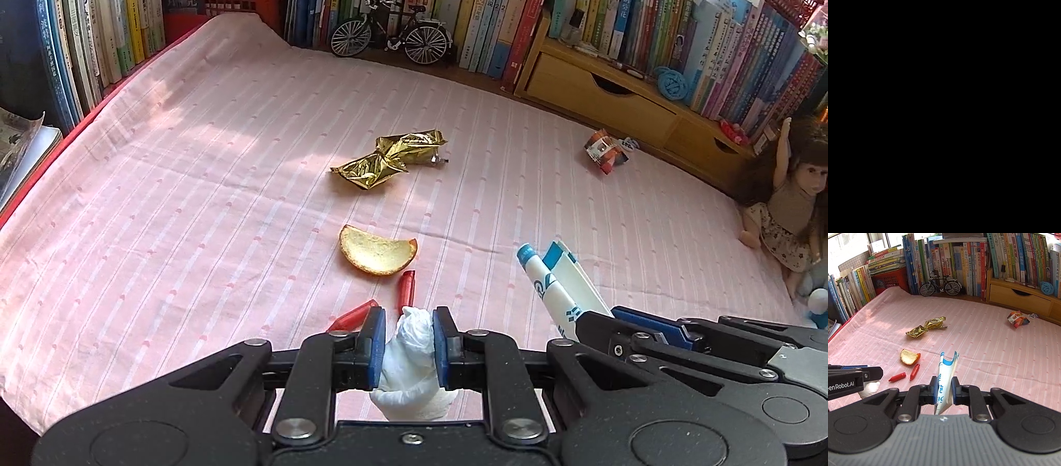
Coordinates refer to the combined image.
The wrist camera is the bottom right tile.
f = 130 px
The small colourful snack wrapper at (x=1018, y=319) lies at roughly 36cm from the camera.
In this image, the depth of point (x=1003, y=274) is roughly 41cm.
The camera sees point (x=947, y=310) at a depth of 47cm.
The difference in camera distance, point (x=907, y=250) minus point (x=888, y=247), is -25cm.
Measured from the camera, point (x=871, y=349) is 39cm away.
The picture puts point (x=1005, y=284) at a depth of 40cm.
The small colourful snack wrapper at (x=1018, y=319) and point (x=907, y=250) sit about 50cm from each other.
